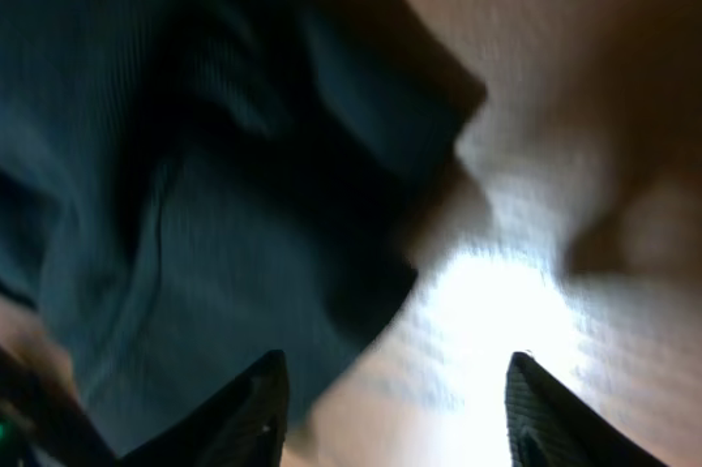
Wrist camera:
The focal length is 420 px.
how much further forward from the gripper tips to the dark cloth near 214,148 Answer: Moving straight along its axis, the tool tip reaches the level of the dark cloth near 214,148 after 0.056 m.
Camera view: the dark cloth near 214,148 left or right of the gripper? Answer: Relative to the end effector, the dark cloth near 214,148 falls on the left.
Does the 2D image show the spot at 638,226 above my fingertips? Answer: Yes.
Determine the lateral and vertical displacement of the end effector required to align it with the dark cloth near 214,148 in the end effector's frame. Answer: In the tool frame, pointing the fingers straight at the dark cloth near 214,148 calls for a shift of 0.057 m left and 0.040 m up.
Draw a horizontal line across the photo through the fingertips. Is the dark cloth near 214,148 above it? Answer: Yes.
